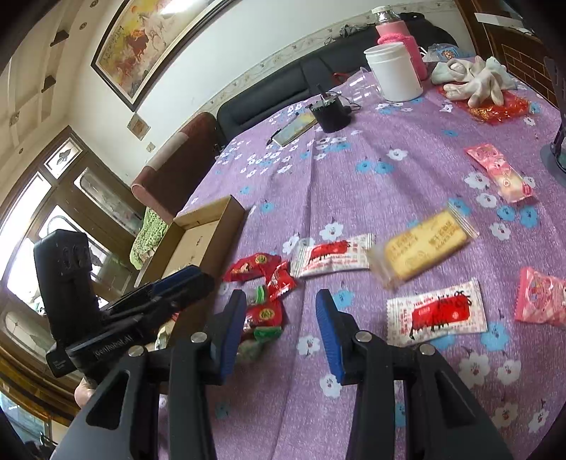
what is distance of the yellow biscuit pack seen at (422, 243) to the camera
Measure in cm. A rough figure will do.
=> Somewhere near 14 cm.
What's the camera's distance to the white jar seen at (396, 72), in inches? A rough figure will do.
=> It's 10 in away.
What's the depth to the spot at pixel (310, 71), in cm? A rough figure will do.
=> The depth is 107 cm.
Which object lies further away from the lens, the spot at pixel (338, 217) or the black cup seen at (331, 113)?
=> The black cup seen at (331, 113) is further.
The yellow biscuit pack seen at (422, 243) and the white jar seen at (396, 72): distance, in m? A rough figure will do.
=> Approximately 0.32 m.
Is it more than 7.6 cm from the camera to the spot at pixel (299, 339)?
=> Yes
